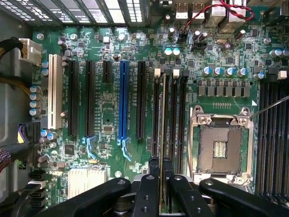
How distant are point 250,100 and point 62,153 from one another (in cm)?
23.6

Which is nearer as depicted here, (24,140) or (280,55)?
(24,140)

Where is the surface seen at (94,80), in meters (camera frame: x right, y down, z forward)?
(-0.059, -0.035, 0.210)

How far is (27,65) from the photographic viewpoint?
213 mm

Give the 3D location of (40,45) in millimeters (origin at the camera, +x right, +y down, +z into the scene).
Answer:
(-125, -78, 212)

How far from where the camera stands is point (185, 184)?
10.0 cm

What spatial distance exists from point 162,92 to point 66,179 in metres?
0.160

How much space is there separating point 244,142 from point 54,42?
10.18 inches

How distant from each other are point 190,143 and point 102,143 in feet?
0.344

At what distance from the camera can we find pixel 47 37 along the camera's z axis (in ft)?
0.703

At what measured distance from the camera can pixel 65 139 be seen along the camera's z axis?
21.8cm

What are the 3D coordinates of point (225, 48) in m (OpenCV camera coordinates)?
(0.092, -0.070, 0.200)

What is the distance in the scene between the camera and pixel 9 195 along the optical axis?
7.99 inches

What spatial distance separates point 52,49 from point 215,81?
0.655 ft

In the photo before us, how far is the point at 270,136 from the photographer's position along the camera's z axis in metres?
0.203

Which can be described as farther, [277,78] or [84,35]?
[84,35]

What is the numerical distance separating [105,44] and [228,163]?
20.4cm

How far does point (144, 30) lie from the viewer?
211 mm

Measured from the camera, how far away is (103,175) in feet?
0.687

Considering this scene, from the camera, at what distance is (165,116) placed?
0.210 meters
